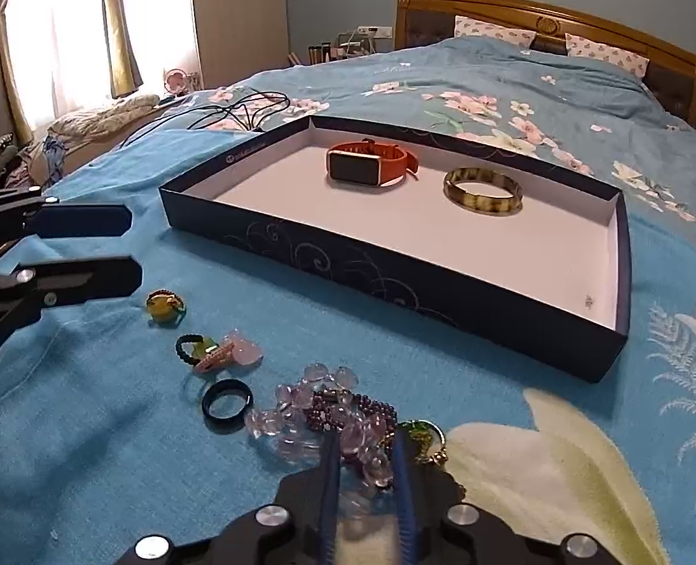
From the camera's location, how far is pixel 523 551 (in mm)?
58

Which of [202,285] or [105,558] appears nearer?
[105,558]

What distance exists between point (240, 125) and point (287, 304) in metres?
0.761

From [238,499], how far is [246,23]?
113.75 inches

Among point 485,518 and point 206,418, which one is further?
point 206,418

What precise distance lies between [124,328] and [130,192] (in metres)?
0.197

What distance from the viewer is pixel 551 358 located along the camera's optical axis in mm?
154

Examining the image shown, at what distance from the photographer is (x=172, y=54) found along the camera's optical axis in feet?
6.893

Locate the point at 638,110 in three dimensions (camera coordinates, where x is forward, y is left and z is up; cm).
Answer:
(116.8, -116.0, 77.7)

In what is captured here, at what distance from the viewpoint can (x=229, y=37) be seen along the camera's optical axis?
85.02 inches

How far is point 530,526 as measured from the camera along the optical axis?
0.102 metres

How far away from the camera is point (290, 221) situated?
19.9 cm

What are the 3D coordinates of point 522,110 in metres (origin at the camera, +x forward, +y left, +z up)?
(0.777, -0.389, 0.411)

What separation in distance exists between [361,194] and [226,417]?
0.192 m

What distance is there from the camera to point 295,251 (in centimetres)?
21.1

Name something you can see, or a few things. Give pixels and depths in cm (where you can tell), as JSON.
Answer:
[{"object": "dark blue tray", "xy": [381, 268], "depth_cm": 18.3}, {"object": "black ring", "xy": [228, 400]}, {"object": "orange watch", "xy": [368, 163], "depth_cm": 28.7}, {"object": "purple bead bracelet", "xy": [324, 422]}, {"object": "yellow ring", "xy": [165, 306]}, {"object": "brown bangle", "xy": [484, 190]}]

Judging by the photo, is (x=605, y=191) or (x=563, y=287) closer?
(x=563, y=287)

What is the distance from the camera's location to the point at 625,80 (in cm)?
125.7
